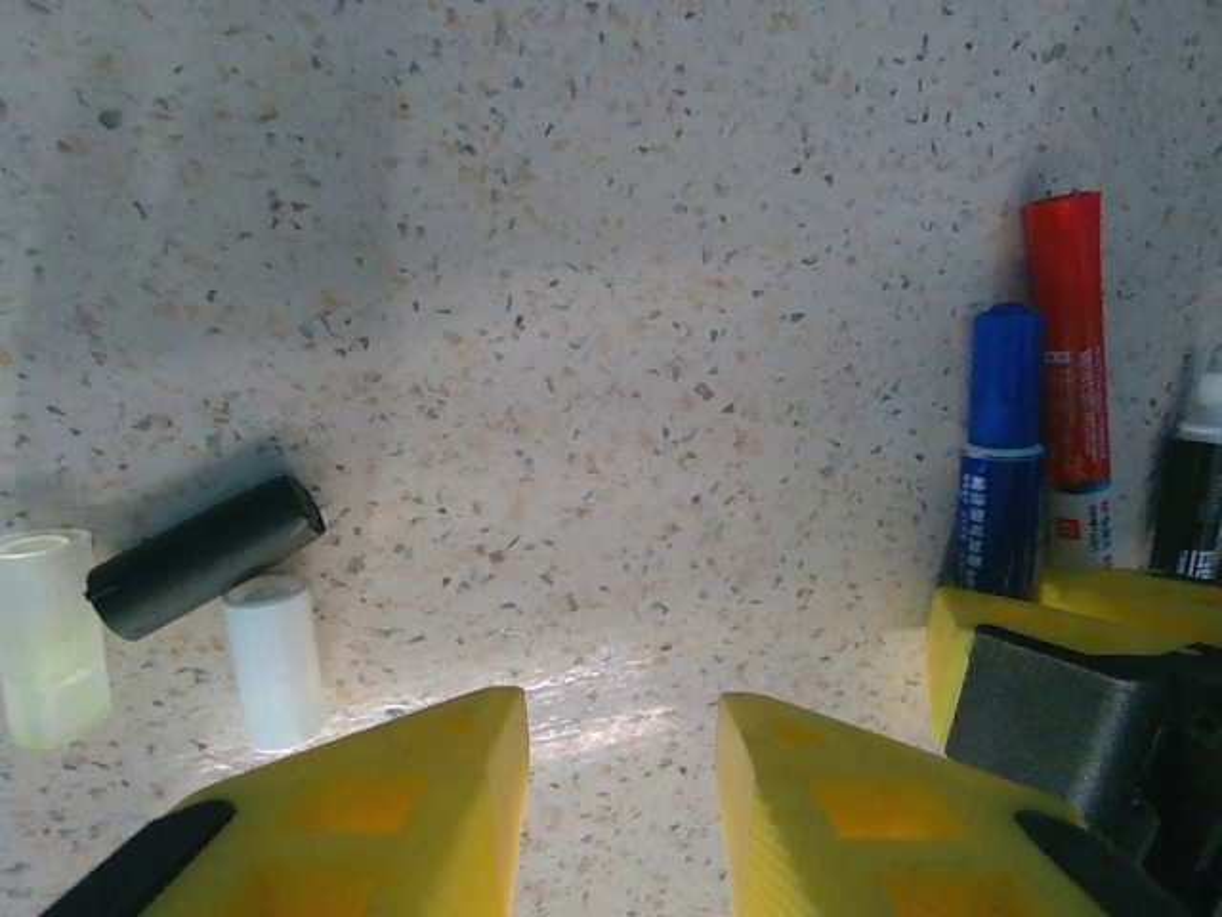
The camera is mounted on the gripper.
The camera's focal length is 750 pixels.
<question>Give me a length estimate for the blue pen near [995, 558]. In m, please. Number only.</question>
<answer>0.072</answer>
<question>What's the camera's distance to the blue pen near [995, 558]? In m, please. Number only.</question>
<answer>0.186</answer>
